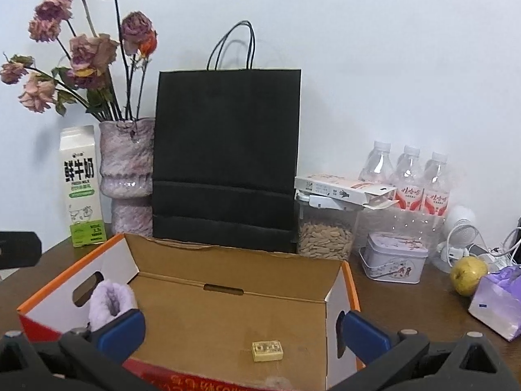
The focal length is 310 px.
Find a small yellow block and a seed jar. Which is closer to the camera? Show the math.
Small yellow block: at (267, 351), depth ≈ 30.6 cm
Seed jar: at (326, 232), depth ≈ 50.1 cm
Compare the depths: 30.6 < 50.1
Answer: small yellow block
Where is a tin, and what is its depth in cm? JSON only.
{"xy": [394, 258], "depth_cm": 46.0}
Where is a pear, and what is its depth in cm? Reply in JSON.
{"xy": [467, 271], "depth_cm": 40.3}
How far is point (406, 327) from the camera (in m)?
0.362
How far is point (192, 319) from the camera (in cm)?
37.1
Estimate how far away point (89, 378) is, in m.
0.065
